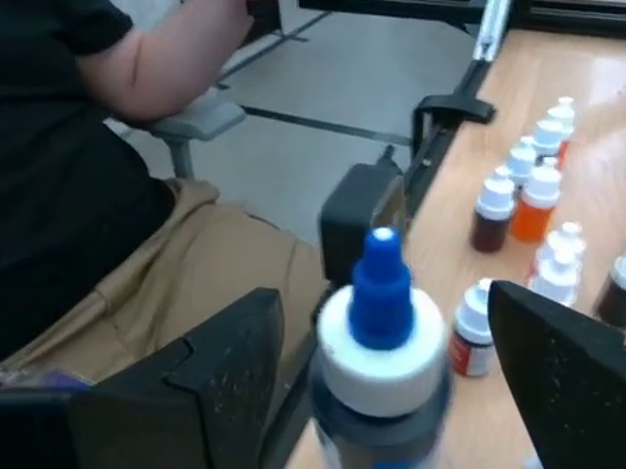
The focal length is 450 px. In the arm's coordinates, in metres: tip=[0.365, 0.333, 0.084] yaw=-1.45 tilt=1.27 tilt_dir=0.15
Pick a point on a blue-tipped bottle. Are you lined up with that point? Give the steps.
Blue-tipped bottle: pixel (380, 341)
Spot straight below the gripper: (392, 465)
Offset right in the picture ≈ -0.002 m
Offset up in the picture ≈ -0.019 m (measured in the arm's xy plane; from this camera angle, the point appears above the landing spot)
Picture right, in the arm's axes = (cos(yaw), sin(yaw)) = (cos(-1.45), sin(-1.45)) = (0.121, -0.993)
Picture up, in the arm's axes = (-sin(yaw), cos(yaw)) = (0.993, 0.121)
Move = offset right × picture right + offset up × picture up = -0.002 × (0.121, -0.993) + (-0.019) × (0.993, 0.121) = (-0.019, 0.000) m
Target = tip + move = (0.365, 0.333) + (-0.019, 0.000) = (0.346, 0.333) m
Length of the move = √((-0.019)² + 0.000²) = 0.019 m
Lined up (within 0.02 m)? 0.019 < 0.02, so yes
